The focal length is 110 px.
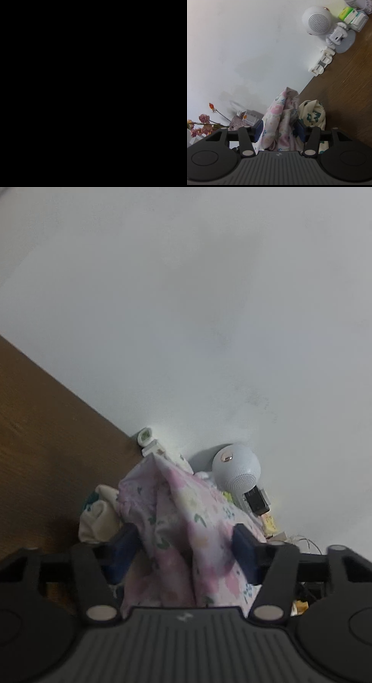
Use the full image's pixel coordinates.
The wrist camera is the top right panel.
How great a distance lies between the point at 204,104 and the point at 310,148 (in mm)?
865

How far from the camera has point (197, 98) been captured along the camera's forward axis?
26.10 inches

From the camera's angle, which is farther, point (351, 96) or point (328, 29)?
point (328, 29)

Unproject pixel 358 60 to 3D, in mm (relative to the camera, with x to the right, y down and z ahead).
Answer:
(149, -61, 153)

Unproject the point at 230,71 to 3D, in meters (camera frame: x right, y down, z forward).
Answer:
(-0.211, -0.093, 0.418)

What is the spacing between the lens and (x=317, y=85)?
11.83 inches

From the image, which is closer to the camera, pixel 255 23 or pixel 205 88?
pixel 255 23

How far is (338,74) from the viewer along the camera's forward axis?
8.22 inches

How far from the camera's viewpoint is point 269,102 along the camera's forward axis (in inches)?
19.46

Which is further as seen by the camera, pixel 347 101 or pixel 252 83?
pixel 252 83

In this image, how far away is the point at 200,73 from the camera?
18.45 inches

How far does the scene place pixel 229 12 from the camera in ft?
0.81

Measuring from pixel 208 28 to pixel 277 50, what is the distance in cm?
29.6

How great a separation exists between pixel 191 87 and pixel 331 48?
86.9 centimetres

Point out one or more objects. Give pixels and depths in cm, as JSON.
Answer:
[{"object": "small white plastic clip", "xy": [321, 64], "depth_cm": 28.1}]

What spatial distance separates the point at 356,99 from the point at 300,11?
0.846ft

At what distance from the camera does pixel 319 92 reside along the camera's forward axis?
26.7 cm

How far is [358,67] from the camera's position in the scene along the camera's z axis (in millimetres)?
150
